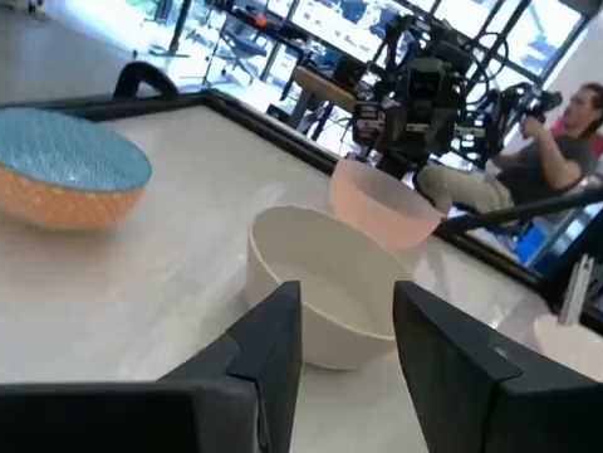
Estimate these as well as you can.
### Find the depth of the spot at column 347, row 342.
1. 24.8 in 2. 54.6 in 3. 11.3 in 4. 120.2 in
3

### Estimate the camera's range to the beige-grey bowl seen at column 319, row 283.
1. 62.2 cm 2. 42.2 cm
2

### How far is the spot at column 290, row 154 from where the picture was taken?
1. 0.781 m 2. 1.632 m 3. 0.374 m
1

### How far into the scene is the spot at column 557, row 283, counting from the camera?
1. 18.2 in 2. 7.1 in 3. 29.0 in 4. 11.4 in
3

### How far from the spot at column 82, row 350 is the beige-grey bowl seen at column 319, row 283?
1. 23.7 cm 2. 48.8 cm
1

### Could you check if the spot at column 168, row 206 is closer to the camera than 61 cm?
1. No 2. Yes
2

